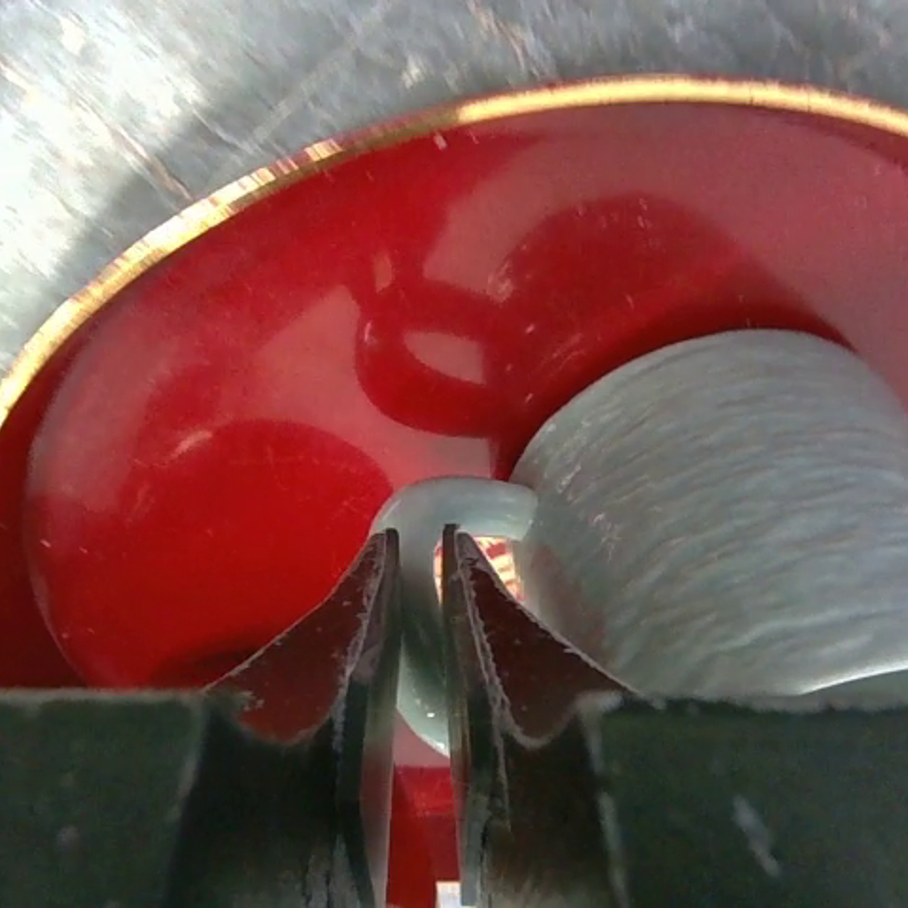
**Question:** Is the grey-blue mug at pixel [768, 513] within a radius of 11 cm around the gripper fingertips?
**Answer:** Yep

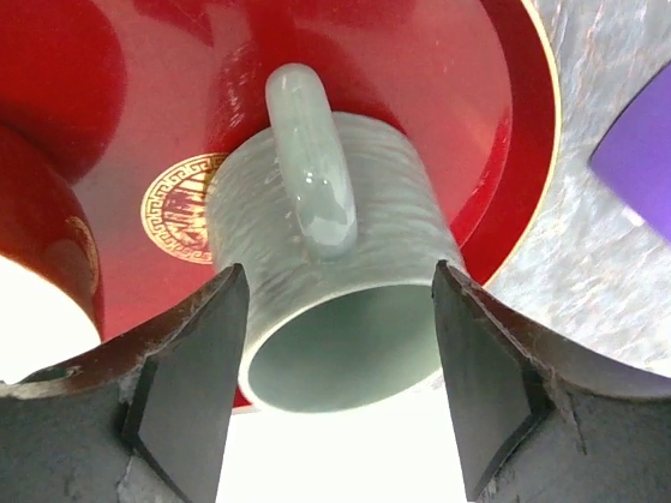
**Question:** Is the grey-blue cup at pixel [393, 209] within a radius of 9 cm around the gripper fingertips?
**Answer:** Yep

